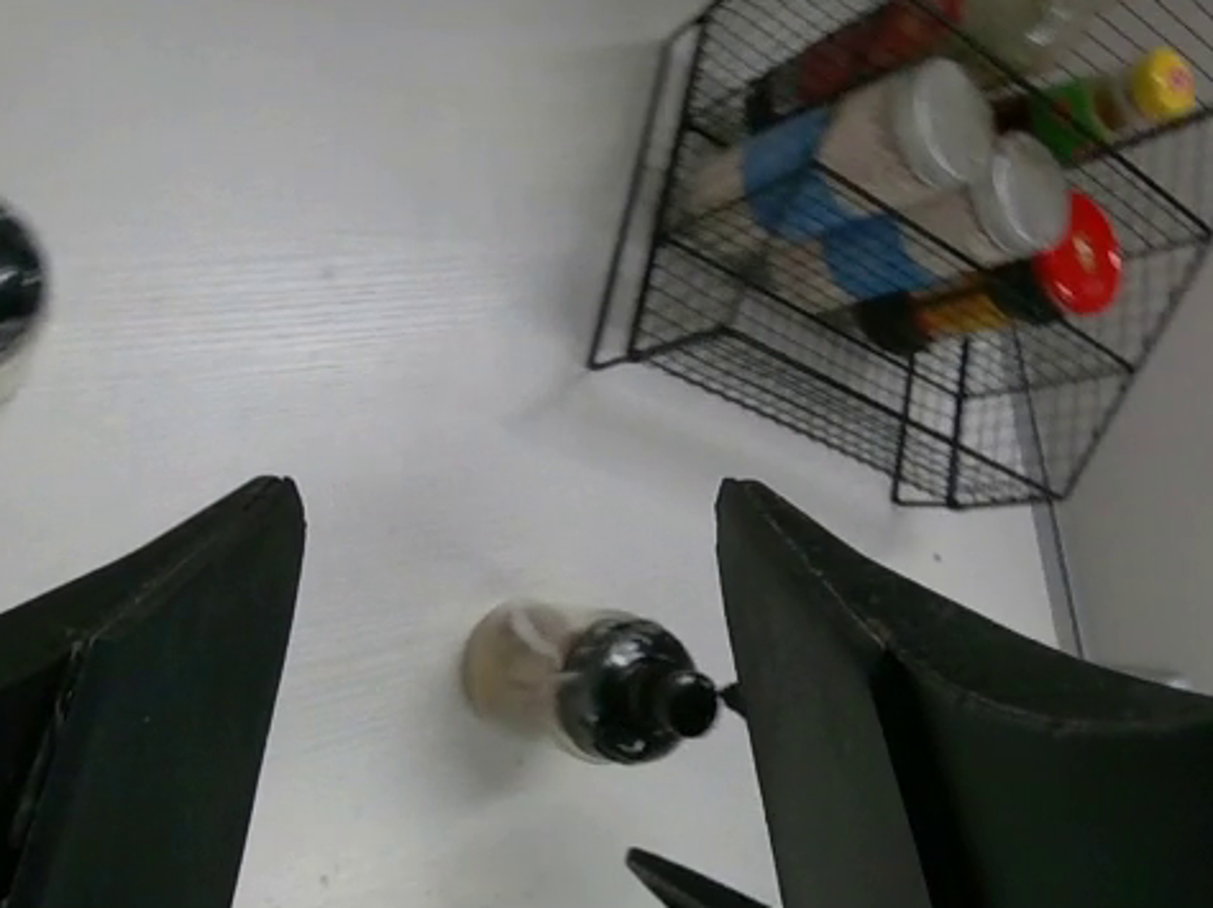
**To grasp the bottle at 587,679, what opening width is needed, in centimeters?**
5.9 cm

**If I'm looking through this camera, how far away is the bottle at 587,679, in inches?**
15.6 in

